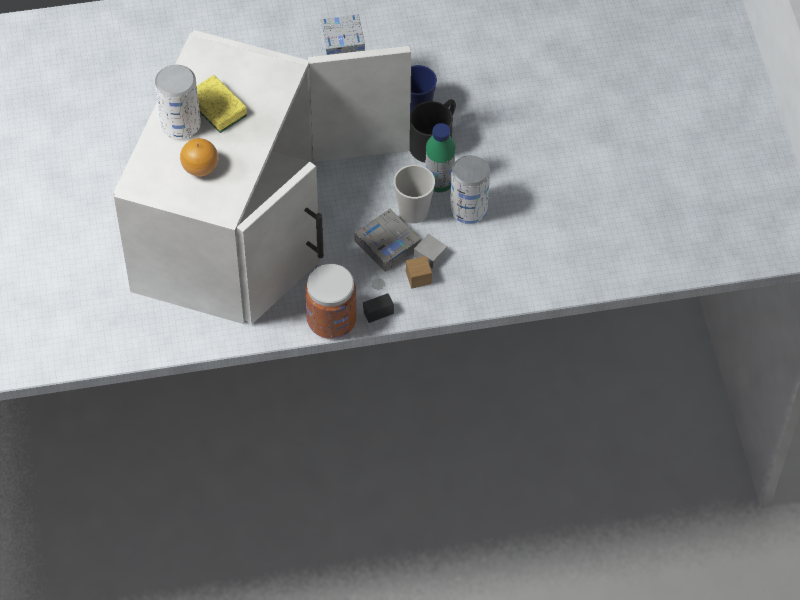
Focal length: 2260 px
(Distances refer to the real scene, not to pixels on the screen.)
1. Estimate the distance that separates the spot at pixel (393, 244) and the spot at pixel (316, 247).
Just about 0.16 m.
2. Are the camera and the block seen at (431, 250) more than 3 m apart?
Yes.
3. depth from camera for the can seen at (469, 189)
It's 3.88 m away.
